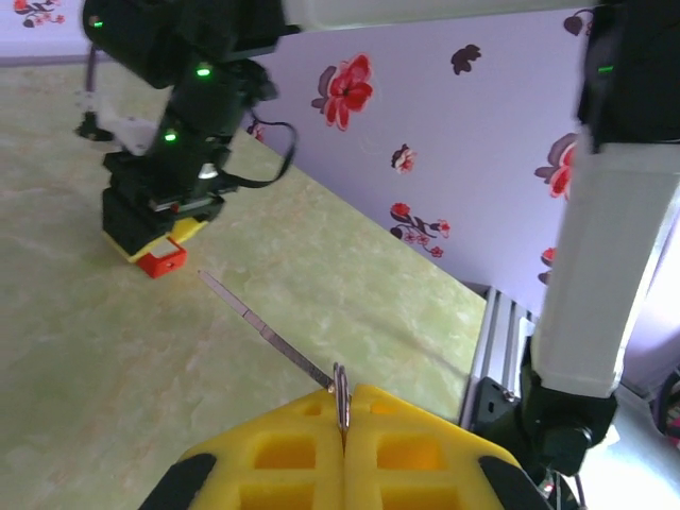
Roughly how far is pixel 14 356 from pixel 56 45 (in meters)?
0.526

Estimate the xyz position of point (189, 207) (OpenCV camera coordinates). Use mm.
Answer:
(-124, -39, 344)

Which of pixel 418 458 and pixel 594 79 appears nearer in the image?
pixel 418 458

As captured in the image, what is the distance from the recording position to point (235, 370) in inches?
14.56

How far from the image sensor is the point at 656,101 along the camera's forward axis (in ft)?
0.678

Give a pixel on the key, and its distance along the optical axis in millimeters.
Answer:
(266, 335), 413 millimeters

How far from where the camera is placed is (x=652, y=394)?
2.061ft

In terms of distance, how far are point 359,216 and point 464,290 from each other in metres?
0.200

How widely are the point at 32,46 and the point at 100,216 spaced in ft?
1.147

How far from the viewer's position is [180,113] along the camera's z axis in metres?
0.301

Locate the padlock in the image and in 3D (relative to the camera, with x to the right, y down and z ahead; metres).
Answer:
[165, 258], at (-0.166, 0.004, 0.395)

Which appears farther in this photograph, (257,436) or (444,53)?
(444,53)

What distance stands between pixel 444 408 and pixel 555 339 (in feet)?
0.583

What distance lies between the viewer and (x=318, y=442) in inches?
2.71

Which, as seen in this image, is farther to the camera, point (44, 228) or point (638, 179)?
point (44, 228)

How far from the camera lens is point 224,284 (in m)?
0.436

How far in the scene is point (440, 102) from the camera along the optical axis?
23.84 inches

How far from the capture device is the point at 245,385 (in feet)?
1.195

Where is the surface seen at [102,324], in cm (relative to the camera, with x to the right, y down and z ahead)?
(-19.8, 5.8, 34.5)
